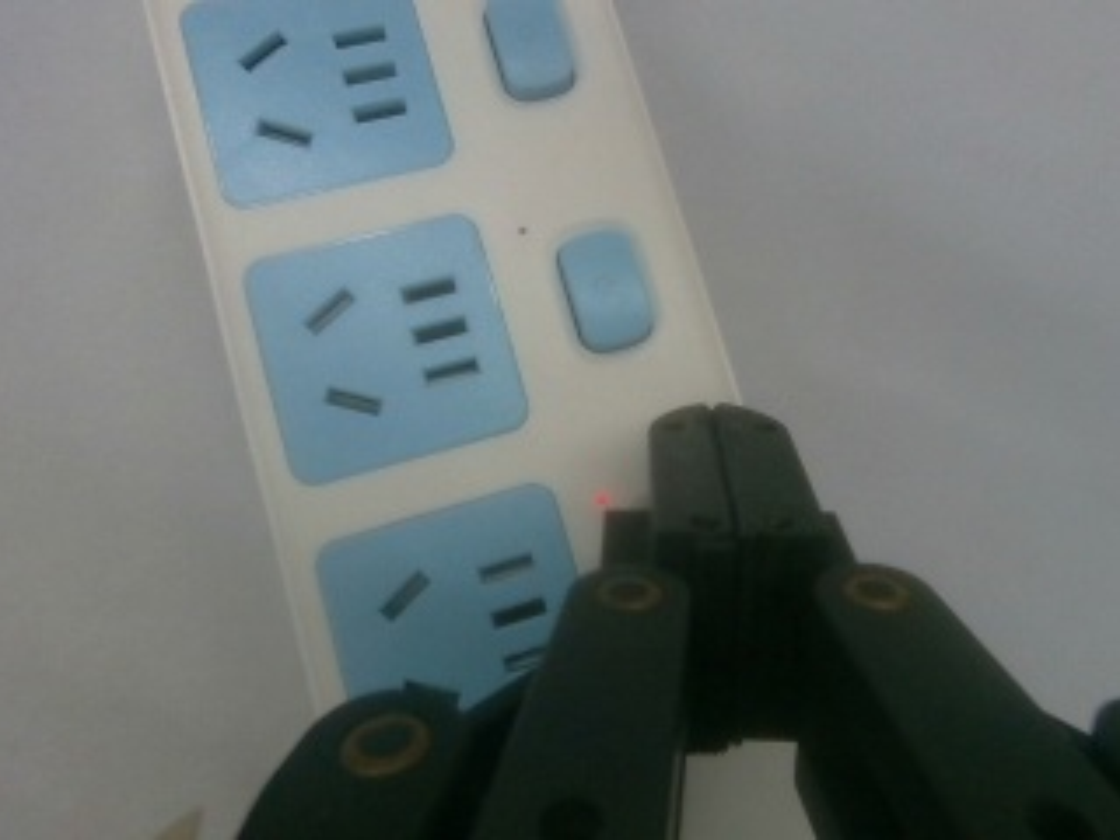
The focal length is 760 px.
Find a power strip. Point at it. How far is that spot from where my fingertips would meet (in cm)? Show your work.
Where the fingertips would meet: pixel (702, 464), depth ≈ 11.2 cm
Power strip: pixel (470, 334), depth ≈ 11.0 cm
Forward = object depth - fingertip depth = 11.0 - 11.2 = -0.2 cm
Right of the fingertips ≈ -3.4 cm
Down from the fingertips ≈ -1.9 cm
Straight-line distance = sqrt(forward^2 + right^2 + down^2) = sqrt((-0.2)^2 + (-3.4)^2 + (-1.9)^2) = 3.9 cm
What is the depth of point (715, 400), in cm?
11.0
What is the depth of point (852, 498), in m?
0.14
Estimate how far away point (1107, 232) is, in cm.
15.9
